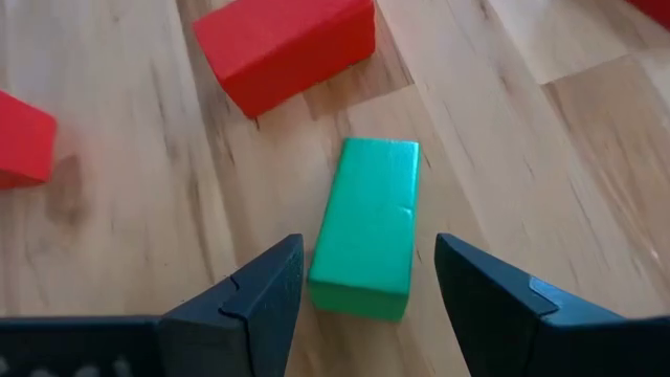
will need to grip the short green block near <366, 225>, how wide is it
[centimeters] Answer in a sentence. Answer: A grasp on the short green block near <366, 225> requires a jaw opening of about 3.0 cm.
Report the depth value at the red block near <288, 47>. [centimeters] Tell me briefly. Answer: The red block near <288, 47> sits 11.8 cm from the camera.
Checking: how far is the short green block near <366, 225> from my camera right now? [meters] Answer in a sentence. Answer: The distance between the lens and the short green block near <366, 225> is 0.112 m.
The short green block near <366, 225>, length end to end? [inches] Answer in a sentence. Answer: The real-world length of the short green block near <366, 225> comes to approximately 2.4 in.
